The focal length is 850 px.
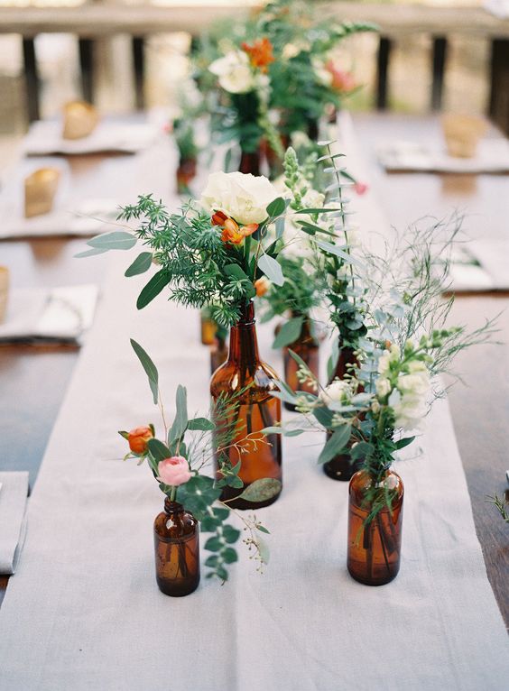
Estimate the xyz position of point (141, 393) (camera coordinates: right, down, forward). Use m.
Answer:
(-0.18, 0.08, 1.36)

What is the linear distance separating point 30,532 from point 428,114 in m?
2.25

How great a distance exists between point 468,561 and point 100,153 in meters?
1.86

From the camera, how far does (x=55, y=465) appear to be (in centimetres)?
117

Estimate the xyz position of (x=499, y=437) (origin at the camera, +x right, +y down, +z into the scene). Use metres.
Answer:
(0.35, 0.13, 1.22)

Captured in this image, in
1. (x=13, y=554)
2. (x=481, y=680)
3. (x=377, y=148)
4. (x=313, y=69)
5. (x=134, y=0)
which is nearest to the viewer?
(x=481, y=680)

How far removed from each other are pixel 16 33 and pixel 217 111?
1.36 meters

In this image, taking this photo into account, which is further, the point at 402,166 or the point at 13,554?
the point at 402,166

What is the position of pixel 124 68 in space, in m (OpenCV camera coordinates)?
(-0.99, -2.13, 6.51)

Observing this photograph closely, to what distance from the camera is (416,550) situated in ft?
3.29

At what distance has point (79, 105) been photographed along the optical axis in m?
2.52

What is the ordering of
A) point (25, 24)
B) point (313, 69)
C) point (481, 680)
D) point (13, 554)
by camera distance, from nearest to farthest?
1. point (481, 680)
2. point (13, 554)
3. point (313, 69)
4. point (25, 24)

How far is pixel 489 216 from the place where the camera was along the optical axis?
2.01 m

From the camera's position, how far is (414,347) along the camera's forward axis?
87 centimetres

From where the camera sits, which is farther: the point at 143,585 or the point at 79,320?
the point at 79,320

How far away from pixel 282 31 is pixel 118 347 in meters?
0.97

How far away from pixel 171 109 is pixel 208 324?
1611 mm

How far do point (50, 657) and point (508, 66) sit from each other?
2.77 m

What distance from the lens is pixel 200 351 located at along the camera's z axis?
149cm

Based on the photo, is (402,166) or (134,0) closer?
(402,166)

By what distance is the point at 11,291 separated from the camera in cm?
163

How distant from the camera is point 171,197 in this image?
220 centimetres

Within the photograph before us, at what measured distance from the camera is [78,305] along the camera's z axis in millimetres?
1606
